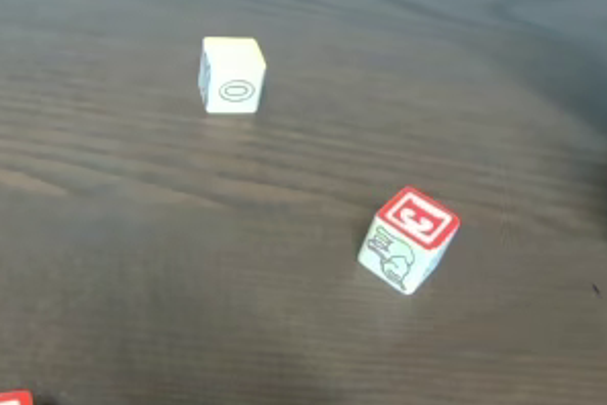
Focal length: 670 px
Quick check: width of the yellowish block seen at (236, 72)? 3.6 centimeters
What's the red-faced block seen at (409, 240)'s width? 3.3 centimeters
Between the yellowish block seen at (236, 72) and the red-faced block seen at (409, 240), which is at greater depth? the yellowish block
